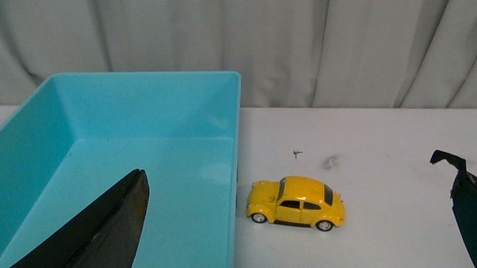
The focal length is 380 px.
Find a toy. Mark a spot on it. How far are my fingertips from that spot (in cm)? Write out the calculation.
Where the fingertips would meet: at (292, 172), depth ≈ 10.2 cm
Toy: at (293, 201), depth ≈ 38.6 cm
Forward = object depth − fingertip depth = 38.6 − 10.2 = 28.4 cm
Right of the fingertips ≈ 2.7 cm
Down from the fingertips ≈ 9.0 cm
Distance = √(forward² + right² + down²) = √(28.4² + 2.7² + 9.0²) = 29.9 cm
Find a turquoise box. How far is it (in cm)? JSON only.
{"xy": [87, 127], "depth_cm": 51.1}
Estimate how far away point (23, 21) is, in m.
0.494
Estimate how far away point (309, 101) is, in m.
0.589
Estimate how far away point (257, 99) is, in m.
0.581
